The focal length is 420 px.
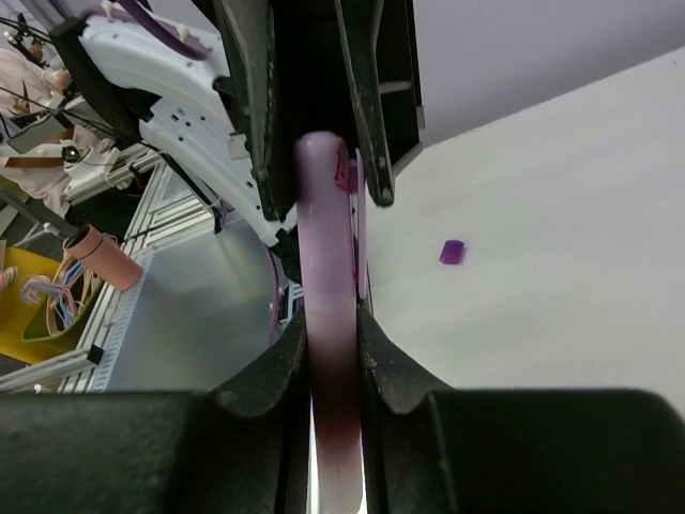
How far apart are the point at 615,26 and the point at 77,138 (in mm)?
1353

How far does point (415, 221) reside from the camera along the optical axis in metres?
0.63

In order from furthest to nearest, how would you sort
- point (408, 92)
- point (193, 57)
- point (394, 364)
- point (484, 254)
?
point (484, 254), point (193, 57), point (408, 92), point (394, 364)

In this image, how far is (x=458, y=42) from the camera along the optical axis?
0.66 m

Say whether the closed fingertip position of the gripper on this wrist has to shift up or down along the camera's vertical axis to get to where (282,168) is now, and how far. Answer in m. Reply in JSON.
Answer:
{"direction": "up", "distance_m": 0.041}

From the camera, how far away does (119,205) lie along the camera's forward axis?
129.3 cm

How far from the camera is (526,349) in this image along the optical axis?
0.44 metres

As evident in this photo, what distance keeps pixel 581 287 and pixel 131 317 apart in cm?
73.7

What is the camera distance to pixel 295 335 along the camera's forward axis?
0.370 feet

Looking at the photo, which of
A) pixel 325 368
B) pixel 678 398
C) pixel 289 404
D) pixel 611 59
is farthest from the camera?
pixel 611 59

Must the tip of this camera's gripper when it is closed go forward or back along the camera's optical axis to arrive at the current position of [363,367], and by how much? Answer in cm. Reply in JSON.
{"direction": "back", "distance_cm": 4.9}

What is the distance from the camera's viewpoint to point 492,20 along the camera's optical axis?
0.64 metres

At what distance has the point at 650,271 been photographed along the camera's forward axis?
1.431 feet

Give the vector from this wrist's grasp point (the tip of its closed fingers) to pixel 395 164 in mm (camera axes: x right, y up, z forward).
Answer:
(21, 53, -6)

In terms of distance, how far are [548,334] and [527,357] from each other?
0.03m

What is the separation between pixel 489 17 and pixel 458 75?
0.09 metres

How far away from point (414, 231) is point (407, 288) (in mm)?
102

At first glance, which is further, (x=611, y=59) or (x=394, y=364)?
(x=611, y=59)

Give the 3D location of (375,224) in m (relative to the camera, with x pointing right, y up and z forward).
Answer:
(0.055, 0.053, 0.665)

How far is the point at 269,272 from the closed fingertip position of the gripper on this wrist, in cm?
55.8

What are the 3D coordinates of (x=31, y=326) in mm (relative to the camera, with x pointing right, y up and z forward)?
(-1019, -224, 1364)

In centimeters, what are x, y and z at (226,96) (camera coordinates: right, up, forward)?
(-8.1, 11.4, 29.5)

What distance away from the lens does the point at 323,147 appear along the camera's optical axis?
0.10m

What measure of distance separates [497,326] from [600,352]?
10.3 centimetres

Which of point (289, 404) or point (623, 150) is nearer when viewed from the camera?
point (289, 404)

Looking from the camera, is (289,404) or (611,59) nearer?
(289,404)

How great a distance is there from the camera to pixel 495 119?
761 mm
